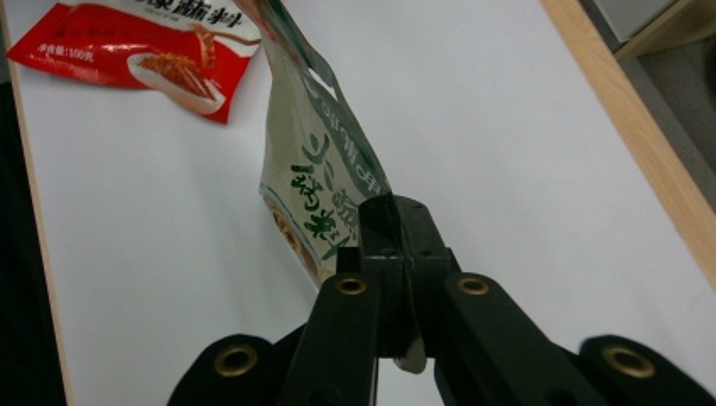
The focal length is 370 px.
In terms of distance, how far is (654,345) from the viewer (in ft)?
0.99

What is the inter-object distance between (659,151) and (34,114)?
22.92 inches

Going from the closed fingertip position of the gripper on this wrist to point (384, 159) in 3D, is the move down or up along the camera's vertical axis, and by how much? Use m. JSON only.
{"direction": "up", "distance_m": 0.042}

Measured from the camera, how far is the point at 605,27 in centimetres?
130.2

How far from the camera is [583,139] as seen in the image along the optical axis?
0.36m

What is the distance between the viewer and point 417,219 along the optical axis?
0.298 feet

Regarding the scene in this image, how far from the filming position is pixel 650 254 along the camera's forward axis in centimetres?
33.1

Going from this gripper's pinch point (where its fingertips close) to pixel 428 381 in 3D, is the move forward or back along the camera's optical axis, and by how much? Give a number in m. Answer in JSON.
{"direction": "forward", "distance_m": 0.144}

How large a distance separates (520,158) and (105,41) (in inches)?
13.75

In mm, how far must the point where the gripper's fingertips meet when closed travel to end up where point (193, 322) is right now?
184

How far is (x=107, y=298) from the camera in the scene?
231mm

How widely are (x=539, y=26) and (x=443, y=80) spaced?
0.15 metres

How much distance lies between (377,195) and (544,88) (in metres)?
0.35

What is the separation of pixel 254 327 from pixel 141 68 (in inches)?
8.07

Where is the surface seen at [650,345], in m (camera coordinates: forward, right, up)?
(0.301, 0.242, -0.118)

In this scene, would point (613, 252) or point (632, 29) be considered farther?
point (632, 29)

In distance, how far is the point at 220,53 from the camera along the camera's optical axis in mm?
285

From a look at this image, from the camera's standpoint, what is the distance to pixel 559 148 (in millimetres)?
350

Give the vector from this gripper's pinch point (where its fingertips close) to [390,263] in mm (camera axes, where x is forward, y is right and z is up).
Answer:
(-34, -2, -6)

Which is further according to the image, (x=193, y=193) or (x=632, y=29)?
(x=632, y=29)

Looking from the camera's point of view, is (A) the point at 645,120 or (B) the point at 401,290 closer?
(B) the point at 401,290

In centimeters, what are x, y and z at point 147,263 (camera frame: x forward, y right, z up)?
(24.2, -13.9, -4.0)

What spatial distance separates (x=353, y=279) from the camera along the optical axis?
7.1 cm

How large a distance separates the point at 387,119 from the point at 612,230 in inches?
8.96

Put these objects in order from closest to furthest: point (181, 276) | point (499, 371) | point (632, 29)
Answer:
1. point (499, 371)
2. point (181, 276)
3. point (632, 29)

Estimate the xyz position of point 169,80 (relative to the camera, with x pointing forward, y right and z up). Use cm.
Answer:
(27.3, -14.0, 9.1)

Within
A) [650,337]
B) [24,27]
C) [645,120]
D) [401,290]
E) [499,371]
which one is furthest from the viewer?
[645,120]
